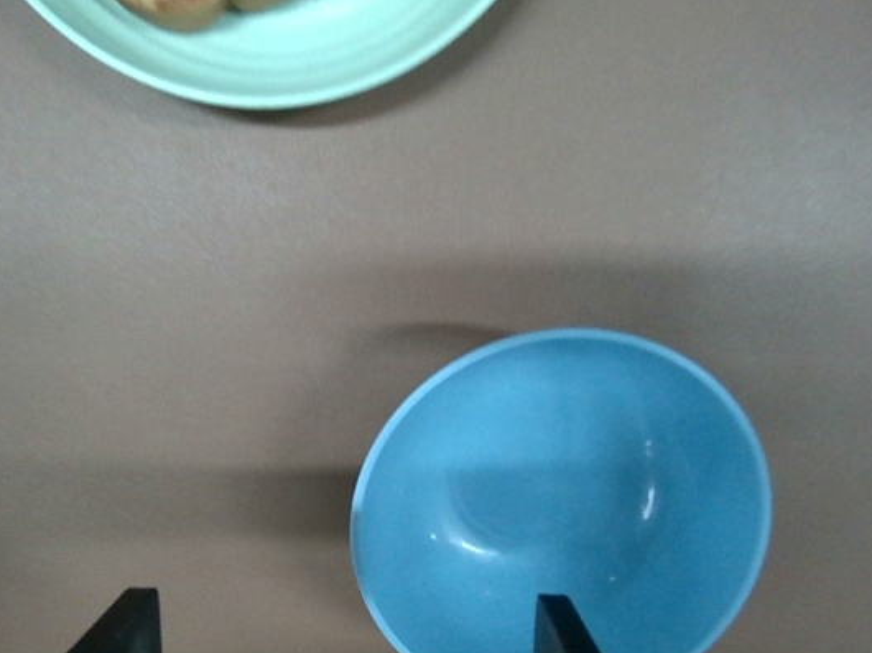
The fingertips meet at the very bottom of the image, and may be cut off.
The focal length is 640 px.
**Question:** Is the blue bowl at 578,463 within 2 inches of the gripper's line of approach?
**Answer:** no

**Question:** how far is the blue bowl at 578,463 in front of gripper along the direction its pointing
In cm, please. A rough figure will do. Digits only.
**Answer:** 9

